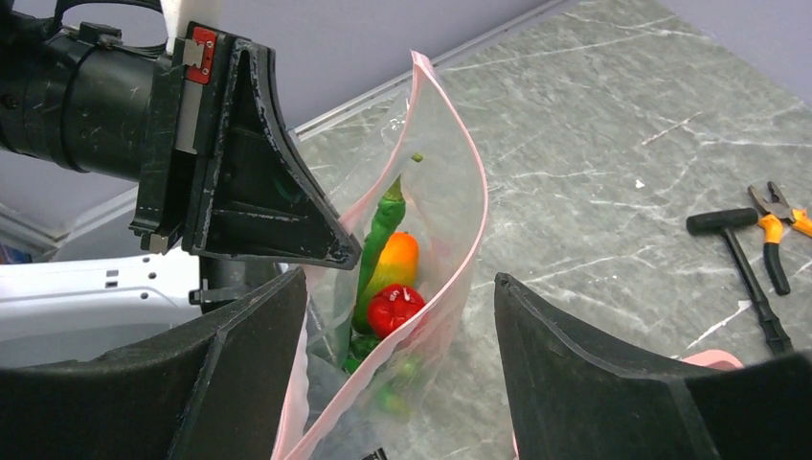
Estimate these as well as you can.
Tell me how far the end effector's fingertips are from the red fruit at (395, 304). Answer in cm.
25.9 centimetres
